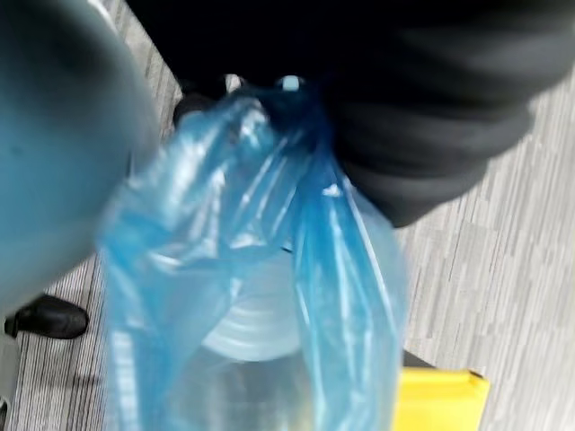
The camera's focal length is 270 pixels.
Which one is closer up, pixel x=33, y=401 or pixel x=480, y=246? pixel x=33, y=401
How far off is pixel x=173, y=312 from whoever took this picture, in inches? 2.9
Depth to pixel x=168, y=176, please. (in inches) 2.9
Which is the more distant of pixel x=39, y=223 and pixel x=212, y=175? pixel x=39, y=223
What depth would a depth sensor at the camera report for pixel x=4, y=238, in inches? 4.8
